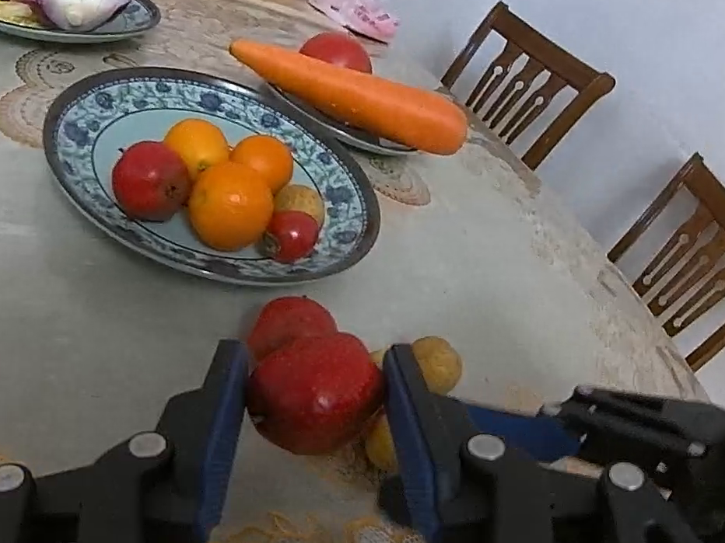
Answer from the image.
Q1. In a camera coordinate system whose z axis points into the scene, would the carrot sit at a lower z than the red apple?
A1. no

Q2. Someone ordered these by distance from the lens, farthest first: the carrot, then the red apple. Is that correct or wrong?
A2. correct

